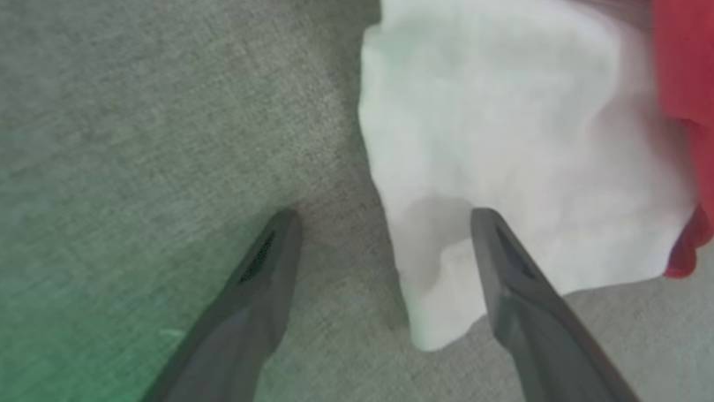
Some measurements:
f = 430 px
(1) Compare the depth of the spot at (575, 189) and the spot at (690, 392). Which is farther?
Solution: The spot at (690, 392).
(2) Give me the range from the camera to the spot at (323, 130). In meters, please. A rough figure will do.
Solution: 0.09m.
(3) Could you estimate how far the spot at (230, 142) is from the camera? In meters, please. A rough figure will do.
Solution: 0.08m.
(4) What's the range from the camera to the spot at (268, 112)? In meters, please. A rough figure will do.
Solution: 0.09m.
